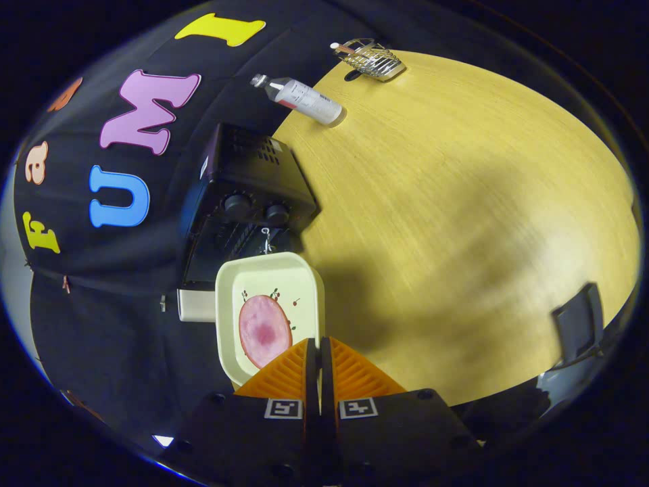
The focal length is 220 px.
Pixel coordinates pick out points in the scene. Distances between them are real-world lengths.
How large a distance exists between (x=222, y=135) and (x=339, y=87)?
0.283 metres

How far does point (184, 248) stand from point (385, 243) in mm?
333

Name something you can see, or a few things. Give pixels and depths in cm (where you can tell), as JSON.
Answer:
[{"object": "plate", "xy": [270, 297]}, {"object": "toaster oven", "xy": [247, 196], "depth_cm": 28.1}]

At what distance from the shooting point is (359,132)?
32.3 cm

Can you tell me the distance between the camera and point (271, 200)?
304 millimetres

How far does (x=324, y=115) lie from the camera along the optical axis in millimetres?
347

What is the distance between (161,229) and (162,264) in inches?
11.04

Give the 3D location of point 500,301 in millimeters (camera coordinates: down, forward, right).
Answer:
(65, 168, 184)

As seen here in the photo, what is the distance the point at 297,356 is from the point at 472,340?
19.3 centimetres

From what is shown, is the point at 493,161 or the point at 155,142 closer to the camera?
the point at 493,161

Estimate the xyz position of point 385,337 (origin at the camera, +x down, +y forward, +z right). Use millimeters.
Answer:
(141, 261, 81)

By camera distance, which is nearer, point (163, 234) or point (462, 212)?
point (462, 212)

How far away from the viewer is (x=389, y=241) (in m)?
0.278

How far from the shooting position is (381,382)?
8.6cm

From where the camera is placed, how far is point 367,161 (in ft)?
1.013

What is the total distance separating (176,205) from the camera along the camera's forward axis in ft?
2.544

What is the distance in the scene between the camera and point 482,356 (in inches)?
6.48

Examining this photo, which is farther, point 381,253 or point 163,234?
point 163,234
